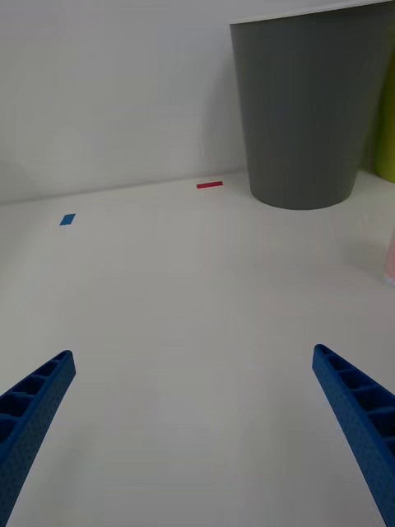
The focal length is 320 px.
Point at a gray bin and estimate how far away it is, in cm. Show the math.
Location: (308, 106)
Endpoints: (312, 13), (335, 204)
Size in pixels = √((335 − 312)² + (204 − 13)²) = 192 px
Physical size ≈ 23.3 cm
Distance = focal length × physical size / size in pixels = 320 × 23.3 / 192 = 38.8 cm
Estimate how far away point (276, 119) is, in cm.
39.6
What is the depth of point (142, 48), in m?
0.479
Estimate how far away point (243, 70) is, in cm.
39.4
